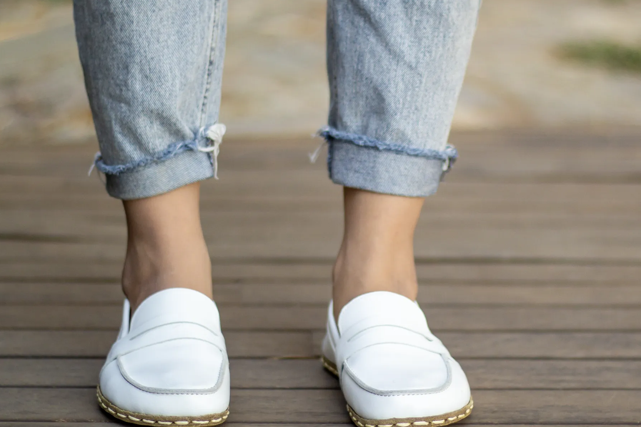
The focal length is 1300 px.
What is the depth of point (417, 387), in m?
0.987
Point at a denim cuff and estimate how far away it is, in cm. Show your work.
Position in the image: (384, 166)
Edges: (328, 157), (441, 174)
Size in the image = √((441 − 328)² + (174 − 157)²) = 114 px
True size ≈ 9.1 cm
Distance = focal length × true size ÷ size in the image = 1300 × 9.1 ÷ 114 = 103.8 cm
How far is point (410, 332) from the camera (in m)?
1.031
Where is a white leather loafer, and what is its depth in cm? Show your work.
Position in the image: (393, 366)
Edges: (331, 303), (447, 424)
Size in the image = √((447 − 331)² + (424 − 303)²) = 168 px
True size ≈ 13.0 cm
Distance = focal length × true size ÷ size in the image = 1300 × 13.0 ÷ 168 = 100.6 cm
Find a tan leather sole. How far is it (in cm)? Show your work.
Position in the image: (401, 422)
Edges: (346, 403), (466, 416)
Size in the image = √((466 − 346)² + (416 − 403)²) = 121 px
True size ≈ 9.1 cm
Distance = focal length × true size ÷ size in the image = 1300 × 9.1 ÷ 121 = 97.8 cm
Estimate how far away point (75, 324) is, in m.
1.191
